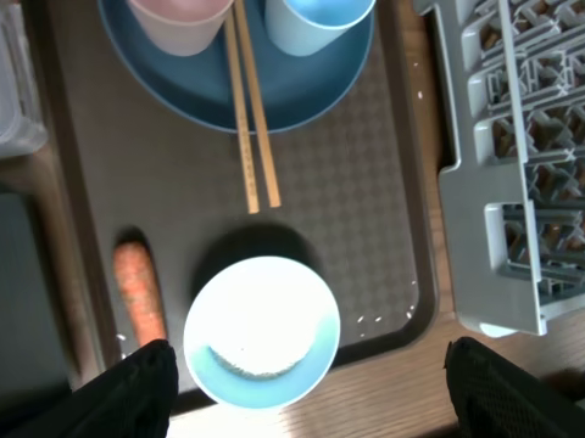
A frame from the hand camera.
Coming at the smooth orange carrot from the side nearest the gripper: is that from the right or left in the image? Right
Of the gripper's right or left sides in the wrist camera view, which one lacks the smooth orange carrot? Right
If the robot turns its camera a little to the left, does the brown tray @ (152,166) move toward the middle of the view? Yes
